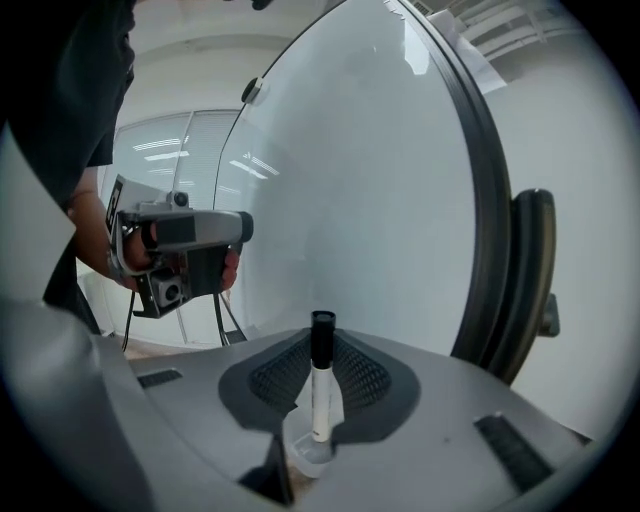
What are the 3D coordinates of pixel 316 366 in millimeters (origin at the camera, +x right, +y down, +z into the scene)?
(-4, 84, 101)

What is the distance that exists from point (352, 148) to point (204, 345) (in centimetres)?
173.1

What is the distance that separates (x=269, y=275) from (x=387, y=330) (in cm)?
20.1

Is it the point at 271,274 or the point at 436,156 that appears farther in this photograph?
the point at 271,274

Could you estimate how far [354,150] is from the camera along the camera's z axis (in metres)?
0.12

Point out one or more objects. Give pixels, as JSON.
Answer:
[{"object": "marker", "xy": [320, 395]}, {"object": "clear cup", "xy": [304, 455]}]

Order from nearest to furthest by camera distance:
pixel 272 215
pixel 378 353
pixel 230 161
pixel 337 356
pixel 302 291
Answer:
pixel 378 353
pixel 337 356
pixel 302 291
pixel 272 215
pixel 230 161

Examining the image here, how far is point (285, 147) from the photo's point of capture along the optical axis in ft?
0.65

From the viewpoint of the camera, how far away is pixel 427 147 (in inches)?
2.94

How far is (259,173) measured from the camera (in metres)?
0.27

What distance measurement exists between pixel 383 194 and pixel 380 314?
91 millimetres

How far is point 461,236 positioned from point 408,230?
0.03 m

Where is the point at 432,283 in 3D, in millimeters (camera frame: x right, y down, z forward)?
(69, 17, 81)

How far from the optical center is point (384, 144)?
96 millimetres

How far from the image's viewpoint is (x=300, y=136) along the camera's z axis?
0.17 m

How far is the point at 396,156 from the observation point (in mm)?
91

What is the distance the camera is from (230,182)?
48.5cm

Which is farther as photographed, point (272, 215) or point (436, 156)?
point (272, 215)
